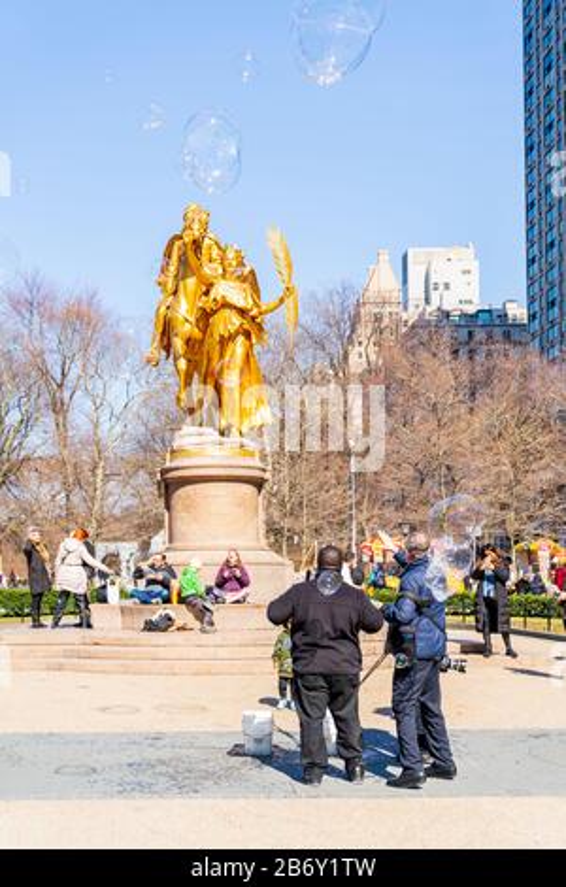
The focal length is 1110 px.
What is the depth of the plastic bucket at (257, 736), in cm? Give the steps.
Opposite edges: (257, 709), (257, 757)
Real size ≈ 40.0 cm
Apparent size = 757 - 709 = 48 px
Distance = focal length * real size / apparent size = 1110 * 40.0 / 48 = 925.0 cm
